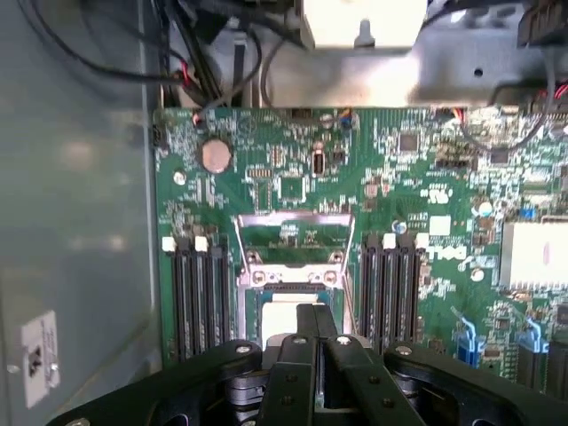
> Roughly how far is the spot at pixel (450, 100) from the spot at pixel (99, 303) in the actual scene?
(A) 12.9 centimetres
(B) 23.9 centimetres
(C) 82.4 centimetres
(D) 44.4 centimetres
B
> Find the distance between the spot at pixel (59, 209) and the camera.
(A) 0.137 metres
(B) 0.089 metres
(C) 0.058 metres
A
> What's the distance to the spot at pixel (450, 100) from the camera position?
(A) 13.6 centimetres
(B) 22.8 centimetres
B
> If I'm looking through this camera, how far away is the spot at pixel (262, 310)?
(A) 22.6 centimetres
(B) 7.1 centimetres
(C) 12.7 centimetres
A
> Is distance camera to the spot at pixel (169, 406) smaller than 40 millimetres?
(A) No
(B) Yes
A
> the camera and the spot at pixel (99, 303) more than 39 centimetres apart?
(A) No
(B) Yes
A
